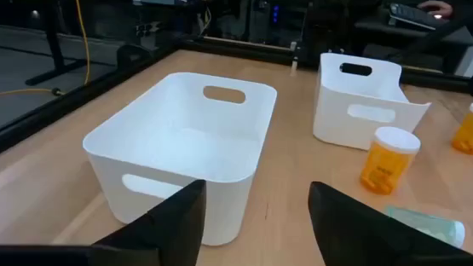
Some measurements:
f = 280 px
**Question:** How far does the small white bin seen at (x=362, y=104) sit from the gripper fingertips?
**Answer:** 30 cm.

